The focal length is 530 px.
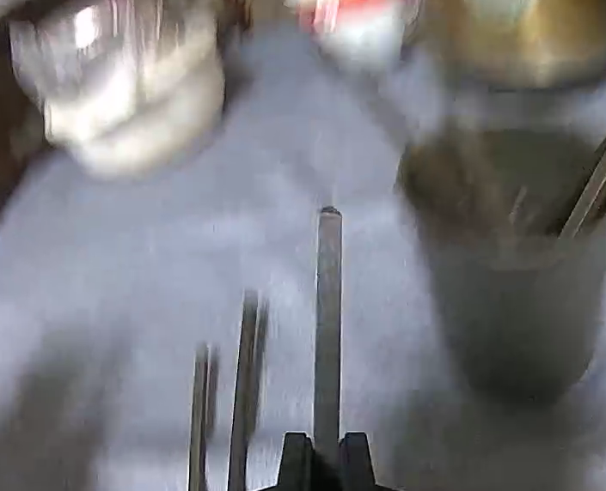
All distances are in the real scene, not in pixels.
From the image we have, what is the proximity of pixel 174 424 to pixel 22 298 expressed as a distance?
0.728 feet

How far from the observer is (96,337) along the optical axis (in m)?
0.326

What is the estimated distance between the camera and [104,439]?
0.859 feet

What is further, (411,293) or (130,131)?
(130,131)

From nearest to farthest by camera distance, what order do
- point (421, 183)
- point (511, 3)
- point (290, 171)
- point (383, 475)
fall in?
point (421, 183)
point (383, 475)
point (511, 3)
point (290, 171)

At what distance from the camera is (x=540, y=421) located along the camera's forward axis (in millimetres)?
194

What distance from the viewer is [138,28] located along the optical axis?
386 millimetres

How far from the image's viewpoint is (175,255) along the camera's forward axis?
0.358 metres

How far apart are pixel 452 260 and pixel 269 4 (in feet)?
6.854

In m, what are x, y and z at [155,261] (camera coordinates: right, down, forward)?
(-0.103, 0.010, 0.361)

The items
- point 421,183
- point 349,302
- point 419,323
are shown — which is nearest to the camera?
point 421,183

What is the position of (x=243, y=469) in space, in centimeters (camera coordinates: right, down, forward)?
(-2.7, 10.1, 22.4)

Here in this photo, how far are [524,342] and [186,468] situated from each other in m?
0.167

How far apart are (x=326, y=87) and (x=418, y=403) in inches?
12.84

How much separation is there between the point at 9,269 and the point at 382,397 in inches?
14.64

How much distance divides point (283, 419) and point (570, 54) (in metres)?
0.301

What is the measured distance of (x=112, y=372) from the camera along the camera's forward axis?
29.7 centimetres

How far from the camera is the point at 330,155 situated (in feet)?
1.249

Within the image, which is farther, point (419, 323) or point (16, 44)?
point (16, 44)

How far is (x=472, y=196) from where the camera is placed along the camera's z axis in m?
0.185

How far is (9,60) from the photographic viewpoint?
0.555 metres

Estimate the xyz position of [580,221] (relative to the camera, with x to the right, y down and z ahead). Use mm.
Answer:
(89, -10, 154)

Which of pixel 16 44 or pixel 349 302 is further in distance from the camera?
pixel 16 44
